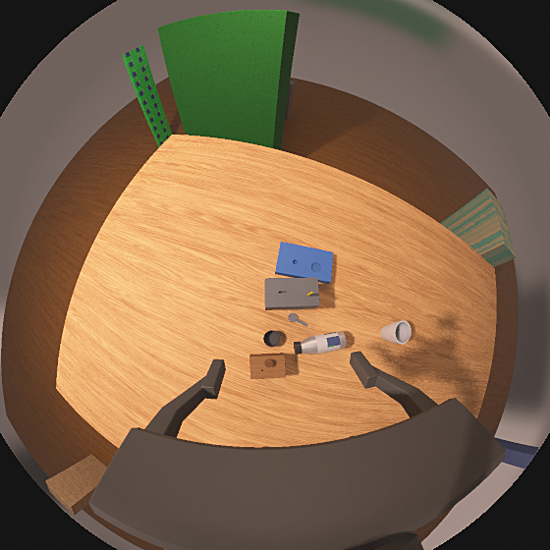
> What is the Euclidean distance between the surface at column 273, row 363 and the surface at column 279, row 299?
14.2 centimeters.
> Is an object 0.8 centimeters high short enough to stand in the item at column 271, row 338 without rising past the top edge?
Yep.
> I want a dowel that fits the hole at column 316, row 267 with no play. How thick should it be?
2.6 centimeters.
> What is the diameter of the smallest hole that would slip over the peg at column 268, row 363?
1.7 centimeters.
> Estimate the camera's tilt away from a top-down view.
16 degrees.
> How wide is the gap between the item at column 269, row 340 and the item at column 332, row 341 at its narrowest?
3.1 centimeters.
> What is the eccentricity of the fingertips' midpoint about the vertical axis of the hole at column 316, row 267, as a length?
20.9 centimeters.
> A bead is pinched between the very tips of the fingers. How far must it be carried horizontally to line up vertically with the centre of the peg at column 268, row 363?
4.7 centimeters.
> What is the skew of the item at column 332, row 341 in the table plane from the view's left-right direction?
7 degrees.
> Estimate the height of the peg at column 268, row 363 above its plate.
1.0 centimeters.
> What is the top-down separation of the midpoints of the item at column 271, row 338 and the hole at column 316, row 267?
20.3 centimeters.
